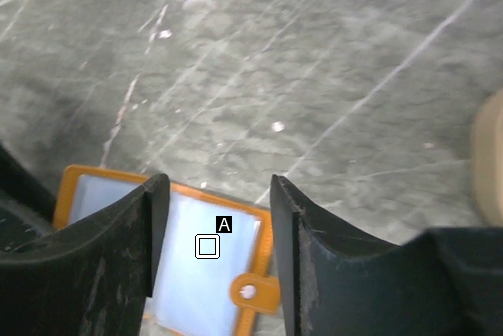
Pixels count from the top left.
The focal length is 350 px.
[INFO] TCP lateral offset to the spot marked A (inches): left 0.5
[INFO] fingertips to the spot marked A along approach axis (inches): 0.8
